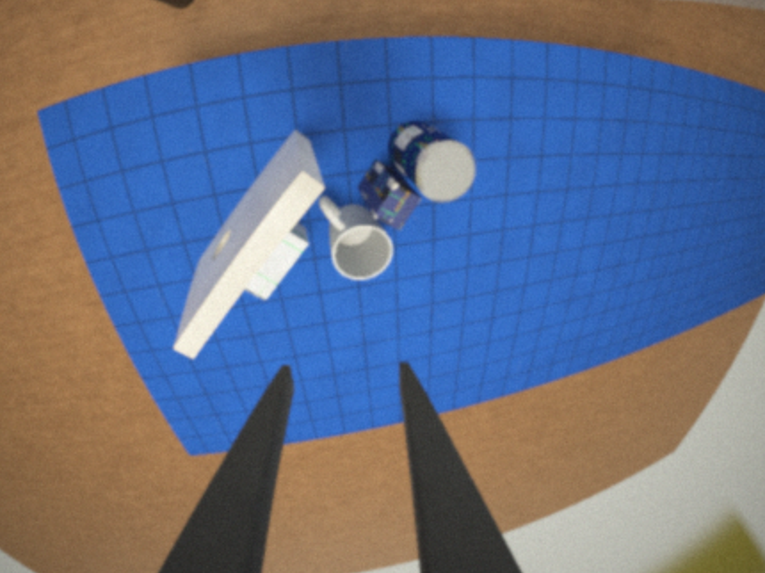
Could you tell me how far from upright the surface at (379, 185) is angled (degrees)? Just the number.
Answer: 0
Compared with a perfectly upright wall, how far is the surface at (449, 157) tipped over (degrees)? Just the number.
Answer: 90
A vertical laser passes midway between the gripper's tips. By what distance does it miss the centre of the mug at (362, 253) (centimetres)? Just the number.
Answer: 13
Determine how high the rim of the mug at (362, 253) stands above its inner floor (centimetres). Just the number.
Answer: 8
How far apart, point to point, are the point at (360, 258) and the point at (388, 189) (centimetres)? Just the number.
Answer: 13
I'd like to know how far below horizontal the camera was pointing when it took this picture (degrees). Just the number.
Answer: 54
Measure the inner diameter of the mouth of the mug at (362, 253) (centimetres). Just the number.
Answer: 7
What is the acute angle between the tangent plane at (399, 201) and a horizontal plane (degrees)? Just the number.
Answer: 1
